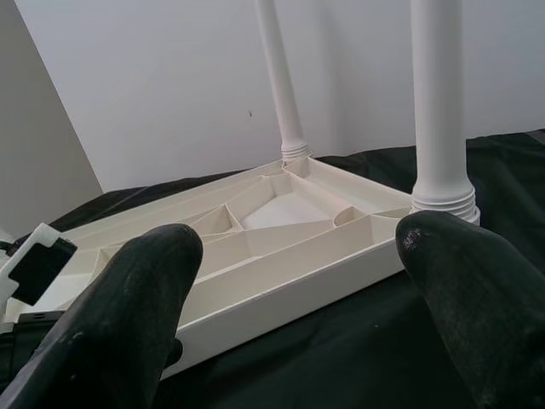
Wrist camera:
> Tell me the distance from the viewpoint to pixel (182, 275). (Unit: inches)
Roughly 3 inches.
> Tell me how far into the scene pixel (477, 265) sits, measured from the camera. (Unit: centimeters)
Around 7 centimeters.
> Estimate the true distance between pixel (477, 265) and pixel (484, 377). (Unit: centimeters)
Close to 2 centimeters.
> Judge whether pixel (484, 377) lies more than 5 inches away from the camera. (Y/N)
N
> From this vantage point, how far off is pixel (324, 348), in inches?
9 inches from the camera.
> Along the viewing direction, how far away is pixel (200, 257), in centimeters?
Pixel (200, 257) sits about 10 centimeters away.
